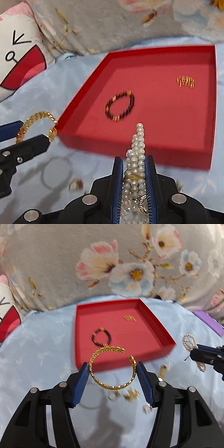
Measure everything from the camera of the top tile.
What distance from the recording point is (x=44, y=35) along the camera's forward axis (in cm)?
70.1

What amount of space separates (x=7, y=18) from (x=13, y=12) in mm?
44

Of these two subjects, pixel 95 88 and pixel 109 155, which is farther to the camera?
pixel 95 88

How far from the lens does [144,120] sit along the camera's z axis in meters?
0.31

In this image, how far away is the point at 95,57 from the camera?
58.0 centimetres

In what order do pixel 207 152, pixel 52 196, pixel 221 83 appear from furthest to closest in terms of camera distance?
pixel 221 83 → pixel 52 196 → pixel 207 152

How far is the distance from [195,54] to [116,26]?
10.76 inches

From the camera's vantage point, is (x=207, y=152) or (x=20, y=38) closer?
(x=207, y=152)

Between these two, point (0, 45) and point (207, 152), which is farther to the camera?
point (0, 45)

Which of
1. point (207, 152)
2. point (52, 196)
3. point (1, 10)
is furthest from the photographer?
point (1, 10)

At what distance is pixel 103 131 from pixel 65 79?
0.26m

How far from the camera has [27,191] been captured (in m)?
0.27

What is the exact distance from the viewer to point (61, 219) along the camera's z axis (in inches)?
2.46

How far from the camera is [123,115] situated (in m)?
0.34

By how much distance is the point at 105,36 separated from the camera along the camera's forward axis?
1.871 ft

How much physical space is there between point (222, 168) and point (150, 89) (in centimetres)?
20.6

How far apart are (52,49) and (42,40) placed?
0.206ft

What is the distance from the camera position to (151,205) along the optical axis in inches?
2.80

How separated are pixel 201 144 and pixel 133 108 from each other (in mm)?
141

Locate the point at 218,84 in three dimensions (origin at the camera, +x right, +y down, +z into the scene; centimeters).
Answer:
(20.1, -5.3, 31.8)

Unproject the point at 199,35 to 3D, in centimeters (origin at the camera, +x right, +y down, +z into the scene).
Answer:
(22.3, -20.2, 42.6)

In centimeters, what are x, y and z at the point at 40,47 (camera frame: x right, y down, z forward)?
(-26.5, -23.4, 63.1)

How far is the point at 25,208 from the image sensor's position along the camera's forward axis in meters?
0.25
